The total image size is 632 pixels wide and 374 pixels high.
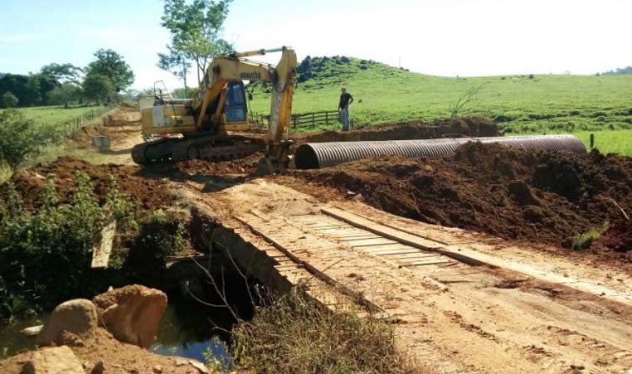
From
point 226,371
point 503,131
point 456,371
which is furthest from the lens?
point 503,131

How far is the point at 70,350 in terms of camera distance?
192 inches

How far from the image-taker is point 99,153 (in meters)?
26.7

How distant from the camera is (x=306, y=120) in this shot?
37649mm

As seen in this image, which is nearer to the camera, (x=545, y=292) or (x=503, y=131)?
(x=545, y=292)

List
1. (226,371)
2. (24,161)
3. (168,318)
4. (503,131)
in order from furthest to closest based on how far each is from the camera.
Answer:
(503,131)
(24,161)
(168,318)
(226,371)

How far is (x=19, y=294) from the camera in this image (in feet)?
34.0

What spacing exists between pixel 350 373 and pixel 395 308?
6.32ft

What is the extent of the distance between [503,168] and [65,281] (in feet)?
32.3

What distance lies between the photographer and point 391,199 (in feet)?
42.3

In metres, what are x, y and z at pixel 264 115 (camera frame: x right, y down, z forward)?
(-3.42, -4.78, 42.16)

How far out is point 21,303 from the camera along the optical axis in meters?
10.2

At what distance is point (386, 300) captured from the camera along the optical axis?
6574 millimetres

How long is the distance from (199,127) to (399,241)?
12.2m

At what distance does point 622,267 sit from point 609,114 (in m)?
32.1

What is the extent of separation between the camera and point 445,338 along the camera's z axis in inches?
222

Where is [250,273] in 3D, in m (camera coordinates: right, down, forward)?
(-0.97, 1.28, 9.34)

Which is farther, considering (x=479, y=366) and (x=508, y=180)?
(x=508, y=180)

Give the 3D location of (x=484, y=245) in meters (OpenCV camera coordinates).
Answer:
(2.42, 0.85, 9.08)

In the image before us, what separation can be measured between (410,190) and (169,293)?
5.42m

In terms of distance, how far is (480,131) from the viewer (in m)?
29.3

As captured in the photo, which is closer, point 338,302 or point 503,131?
point 338,302

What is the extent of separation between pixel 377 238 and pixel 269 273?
200 cm
